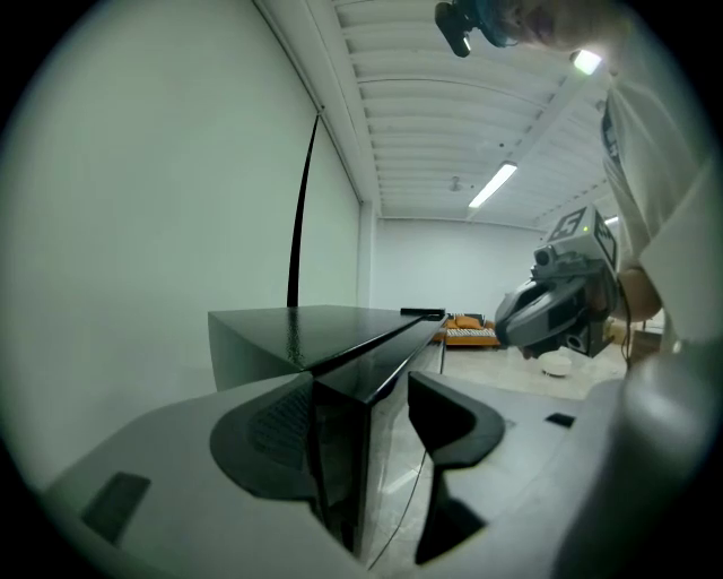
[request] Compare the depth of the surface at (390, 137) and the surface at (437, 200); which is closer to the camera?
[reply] the surface at (390, 137)
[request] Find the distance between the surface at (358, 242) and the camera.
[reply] 2.81 metres
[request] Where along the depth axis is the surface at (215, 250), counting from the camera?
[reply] 0.49 metres
